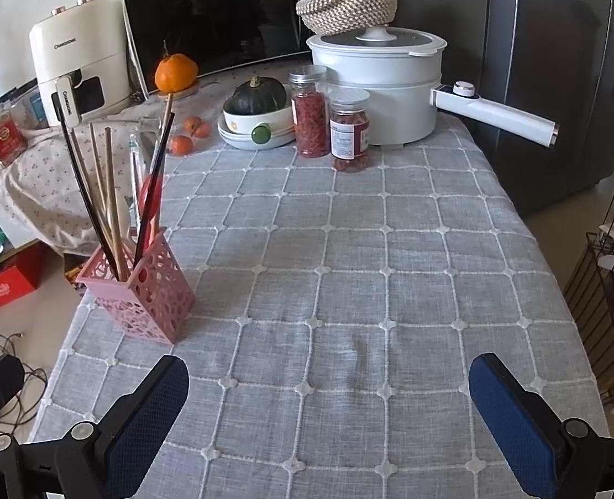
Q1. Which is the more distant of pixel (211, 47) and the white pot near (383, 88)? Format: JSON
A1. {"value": "pixel (211, 47)"}

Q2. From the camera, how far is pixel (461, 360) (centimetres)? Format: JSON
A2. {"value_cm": 27.4}

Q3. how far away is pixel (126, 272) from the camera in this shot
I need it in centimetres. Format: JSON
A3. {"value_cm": 30.5}

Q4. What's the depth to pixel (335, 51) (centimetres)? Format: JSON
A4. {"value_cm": 43.8}

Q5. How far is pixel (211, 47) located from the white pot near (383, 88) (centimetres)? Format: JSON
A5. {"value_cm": 37.6}

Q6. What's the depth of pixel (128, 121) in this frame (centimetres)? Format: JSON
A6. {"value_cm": 62.5}

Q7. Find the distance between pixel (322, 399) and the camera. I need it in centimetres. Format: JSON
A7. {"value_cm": 26.8}

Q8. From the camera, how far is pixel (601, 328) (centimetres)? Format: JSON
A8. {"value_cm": 40.0}

